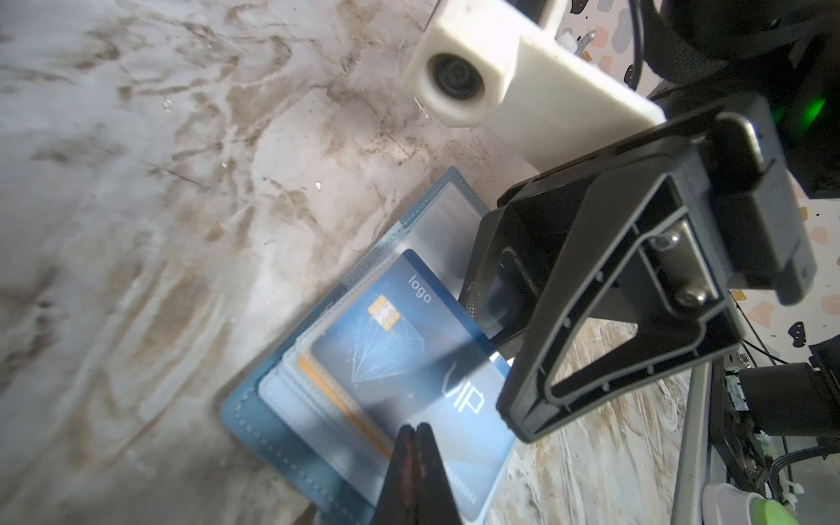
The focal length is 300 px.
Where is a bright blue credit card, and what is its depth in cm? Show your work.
Position in the image: (404, 351)
Edge pixels: (358, 299), (507, 456)
Size in pixels = sqrt((507 - 358)^2 + (456 - 299)^2) = 216 px
Physical size: about 8.3 cm
Depth = focal length * physical size / size in pixels = 300 * 8.3 / 216 = 11.5 cm
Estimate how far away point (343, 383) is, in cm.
9.6
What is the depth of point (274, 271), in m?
0.107
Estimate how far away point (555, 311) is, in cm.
8.2
